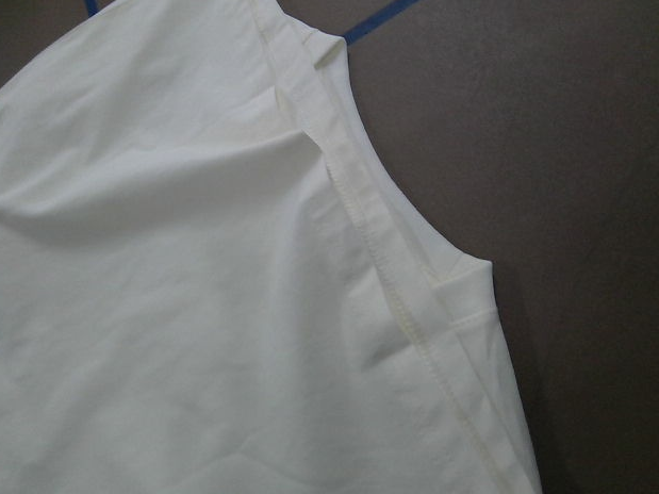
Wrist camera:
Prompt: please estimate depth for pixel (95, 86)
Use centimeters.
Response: Roughly 37.4cm

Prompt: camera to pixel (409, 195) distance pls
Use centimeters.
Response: Roughly 26.3cm

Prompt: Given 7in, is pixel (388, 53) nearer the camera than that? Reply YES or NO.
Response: NO

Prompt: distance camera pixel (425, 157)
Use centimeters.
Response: Roughly 26.5cm

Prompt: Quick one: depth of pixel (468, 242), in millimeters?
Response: Roughly 245mm

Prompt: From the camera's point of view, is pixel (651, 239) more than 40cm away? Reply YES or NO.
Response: NO

